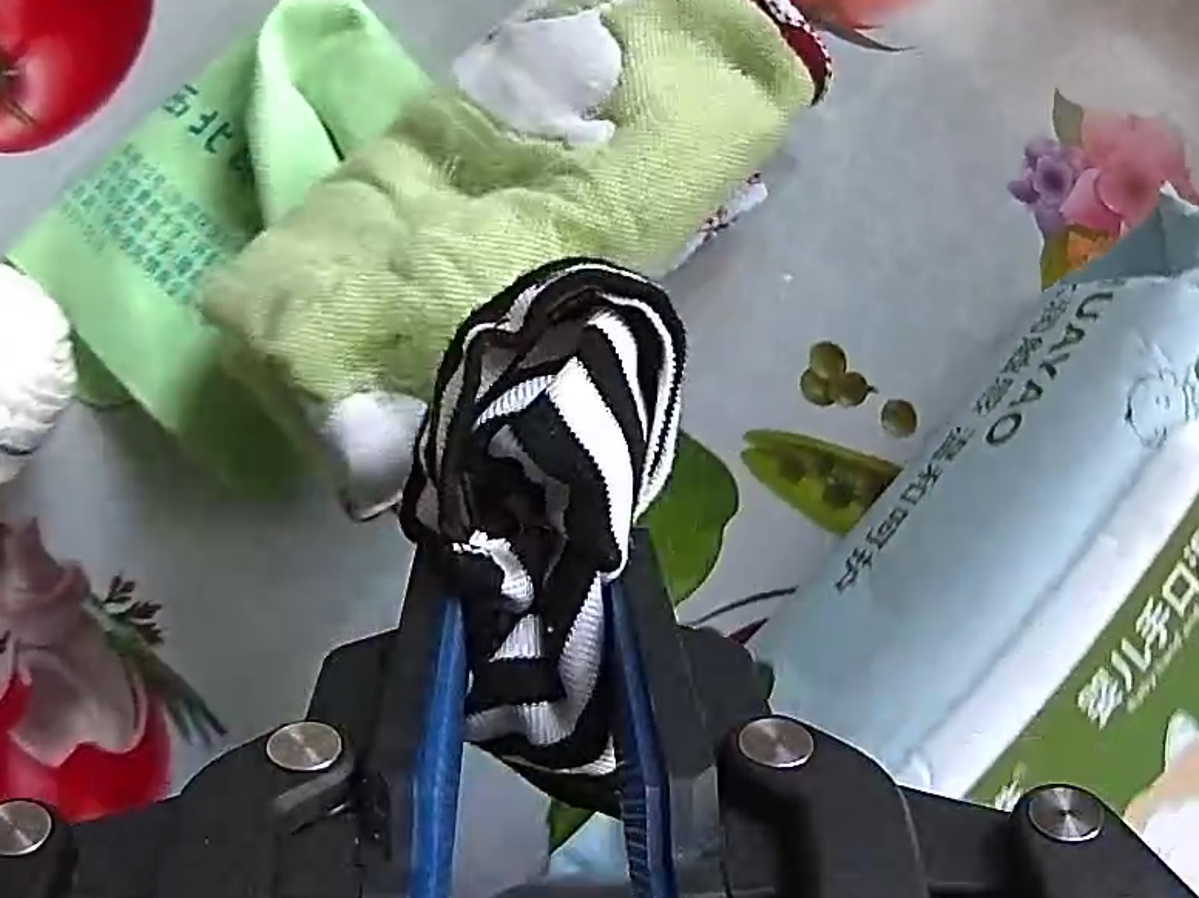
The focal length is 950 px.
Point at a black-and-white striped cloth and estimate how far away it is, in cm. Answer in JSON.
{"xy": [547, 440], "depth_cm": 10.5}
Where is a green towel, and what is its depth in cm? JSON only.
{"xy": [642, 85], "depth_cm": 14.9}
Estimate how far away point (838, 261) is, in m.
0.183
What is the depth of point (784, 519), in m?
0.176
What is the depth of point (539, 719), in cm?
10.7
